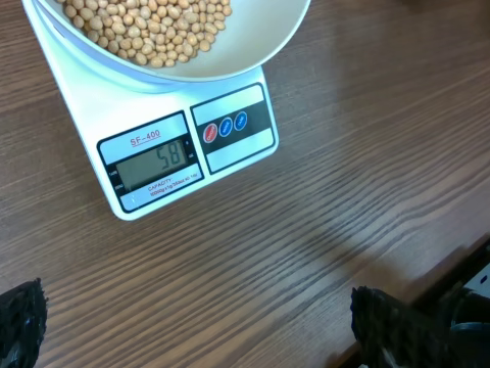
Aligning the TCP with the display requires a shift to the left.
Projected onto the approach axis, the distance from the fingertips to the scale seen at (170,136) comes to 16.2 centimetres.
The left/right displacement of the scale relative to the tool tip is 2.6 centimetres left.
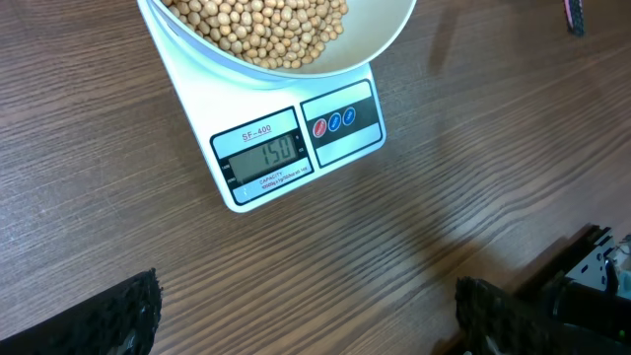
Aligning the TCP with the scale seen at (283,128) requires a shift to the left.
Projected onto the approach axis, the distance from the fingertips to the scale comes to 16.4 centimetres.
